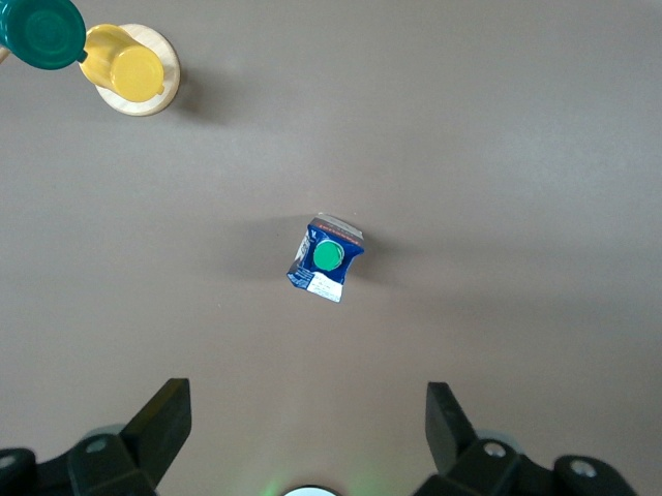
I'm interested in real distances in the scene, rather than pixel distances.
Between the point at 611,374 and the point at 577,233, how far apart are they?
25.2cm

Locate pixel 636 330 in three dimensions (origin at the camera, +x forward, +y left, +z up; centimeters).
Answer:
(65.2, -49.7, -12.8)

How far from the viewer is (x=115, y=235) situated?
2.159ft

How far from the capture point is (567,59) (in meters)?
0.587

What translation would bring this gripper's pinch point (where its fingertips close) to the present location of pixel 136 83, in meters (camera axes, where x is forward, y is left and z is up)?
(0.313, 0.228, 0.266)

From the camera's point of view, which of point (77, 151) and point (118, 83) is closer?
point (118, 83)

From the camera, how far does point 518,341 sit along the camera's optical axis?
0.663m

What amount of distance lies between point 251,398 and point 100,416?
280 millimetres

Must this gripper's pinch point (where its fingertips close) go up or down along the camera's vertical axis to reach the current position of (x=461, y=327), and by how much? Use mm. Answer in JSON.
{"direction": "down", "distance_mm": 62}

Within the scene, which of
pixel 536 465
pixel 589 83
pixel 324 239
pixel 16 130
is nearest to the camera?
pixel 536 465

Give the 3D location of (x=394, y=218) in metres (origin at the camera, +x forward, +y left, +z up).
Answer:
(0.637, -0.096, 0.054)

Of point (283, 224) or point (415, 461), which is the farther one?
point (415, 461)

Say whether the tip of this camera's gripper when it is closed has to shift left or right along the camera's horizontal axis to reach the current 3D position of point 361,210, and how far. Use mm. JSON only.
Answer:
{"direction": "right", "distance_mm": 53}

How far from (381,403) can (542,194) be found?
43.4cm

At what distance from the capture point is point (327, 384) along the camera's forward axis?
69.0cm

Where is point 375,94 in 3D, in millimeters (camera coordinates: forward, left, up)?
(606, -63, 240)

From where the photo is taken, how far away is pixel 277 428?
70.8 centimetres

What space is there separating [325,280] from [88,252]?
0.454 meters

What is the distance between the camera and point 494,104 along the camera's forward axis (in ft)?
1.975

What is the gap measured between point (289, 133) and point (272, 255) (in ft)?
0.639

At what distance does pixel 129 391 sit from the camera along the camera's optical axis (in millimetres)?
705

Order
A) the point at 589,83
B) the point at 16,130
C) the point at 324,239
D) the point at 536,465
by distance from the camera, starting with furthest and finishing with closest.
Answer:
the point at 16,130, the point at 589,83, the point at 324,239, the point at 536,465

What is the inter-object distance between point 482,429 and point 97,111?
82.7cm

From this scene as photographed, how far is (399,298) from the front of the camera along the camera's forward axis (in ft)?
2.161

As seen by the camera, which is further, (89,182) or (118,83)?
(89,182)

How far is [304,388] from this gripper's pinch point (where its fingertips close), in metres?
0.557

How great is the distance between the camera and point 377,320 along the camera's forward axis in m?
0.667
